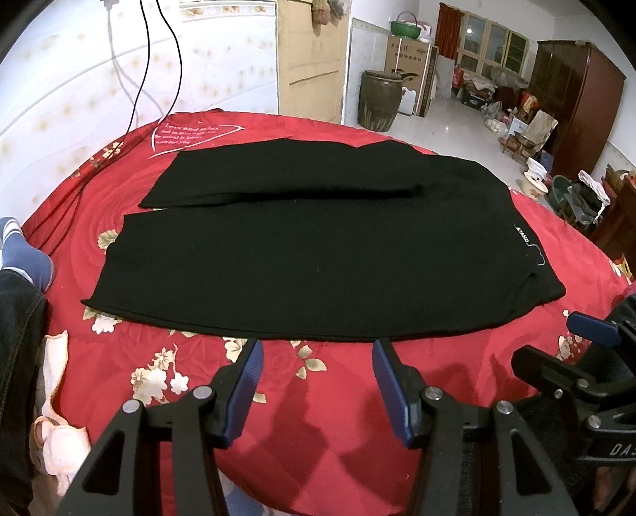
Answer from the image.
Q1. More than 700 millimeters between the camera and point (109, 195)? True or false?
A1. False

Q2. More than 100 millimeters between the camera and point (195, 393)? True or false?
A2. False

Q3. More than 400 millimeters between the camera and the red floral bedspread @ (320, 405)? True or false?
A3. False

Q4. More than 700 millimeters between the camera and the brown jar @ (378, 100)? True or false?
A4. True

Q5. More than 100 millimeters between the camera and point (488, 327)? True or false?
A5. True

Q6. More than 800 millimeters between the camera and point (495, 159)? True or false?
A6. True

